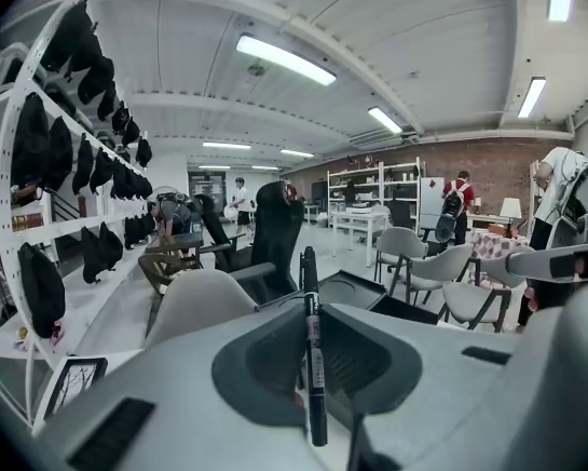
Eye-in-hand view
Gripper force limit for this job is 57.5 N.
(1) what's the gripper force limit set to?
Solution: The gripper force limit is 57.5 N.
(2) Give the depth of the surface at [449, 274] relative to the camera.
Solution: About 0.76 m
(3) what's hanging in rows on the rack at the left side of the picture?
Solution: black bags
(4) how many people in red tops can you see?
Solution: There is one person in a red top.
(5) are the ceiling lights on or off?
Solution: on
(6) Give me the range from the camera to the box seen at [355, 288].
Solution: About 0.34 m
